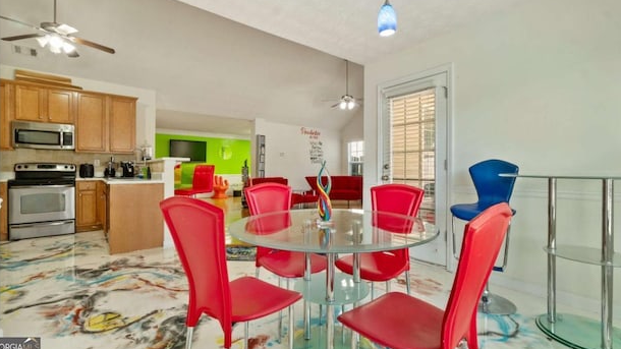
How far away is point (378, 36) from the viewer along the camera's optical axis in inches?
120

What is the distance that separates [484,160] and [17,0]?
6325mm

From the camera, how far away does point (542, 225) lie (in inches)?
94.8

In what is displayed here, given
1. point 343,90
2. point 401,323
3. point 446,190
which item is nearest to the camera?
point 401,323

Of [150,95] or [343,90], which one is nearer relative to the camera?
[150,95]

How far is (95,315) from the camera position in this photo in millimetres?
2063

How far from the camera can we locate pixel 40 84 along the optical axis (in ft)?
14.4

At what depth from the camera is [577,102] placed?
2.22m

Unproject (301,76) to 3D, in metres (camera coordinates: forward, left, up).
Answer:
(6.97, 0.22, 2.51)

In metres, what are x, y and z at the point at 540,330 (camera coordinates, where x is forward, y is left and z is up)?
(1.89, -1.59, -1.08)

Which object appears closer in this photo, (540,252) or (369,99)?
(540,252)

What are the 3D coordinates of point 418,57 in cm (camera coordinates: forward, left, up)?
(324, -130, 140)

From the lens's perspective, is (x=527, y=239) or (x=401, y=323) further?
(x=527, y=239)

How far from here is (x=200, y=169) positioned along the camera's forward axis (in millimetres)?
7033

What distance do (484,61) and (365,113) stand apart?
151 centimetres

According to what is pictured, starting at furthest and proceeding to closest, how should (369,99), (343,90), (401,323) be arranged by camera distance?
(343,90), (369,99), (401,323)

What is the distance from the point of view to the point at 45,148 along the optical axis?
4428 mm

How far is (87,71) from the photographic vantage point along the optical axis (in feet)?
16.2

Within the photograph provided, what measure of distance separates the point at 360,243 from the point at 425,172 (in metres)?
2.33

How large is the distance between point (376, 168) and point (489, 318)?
2.07 metres

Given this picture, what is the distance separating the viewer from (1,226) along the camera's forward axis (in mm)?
4028

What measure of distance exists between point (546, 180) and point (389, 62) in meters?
2.19

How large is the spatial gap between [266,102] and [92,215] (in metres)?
4.60
